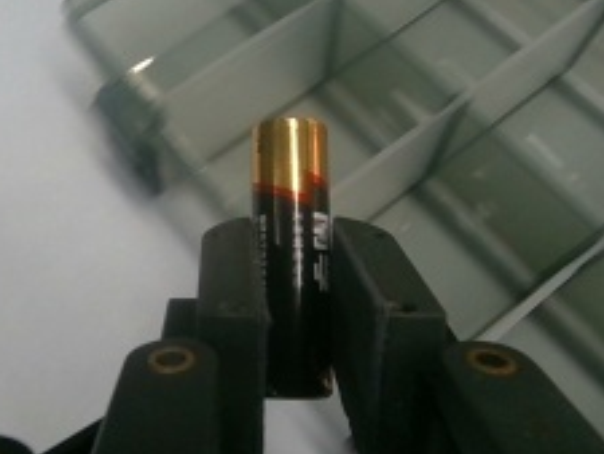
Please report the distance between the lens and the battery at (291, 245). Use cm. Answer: about 9.7 centimeters
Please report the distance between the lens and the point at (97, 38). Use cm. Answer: about 18.1 centimeters
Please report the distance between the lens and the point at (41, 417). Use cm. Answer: about 15.9 centimeters
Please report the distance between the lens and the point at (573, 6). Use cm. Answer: about 22.1 centimeters
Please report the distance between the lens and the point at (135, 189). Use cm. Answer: about 18.8 centimeters
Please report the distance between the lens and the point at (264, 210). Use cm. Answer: about 10.0 centimeters
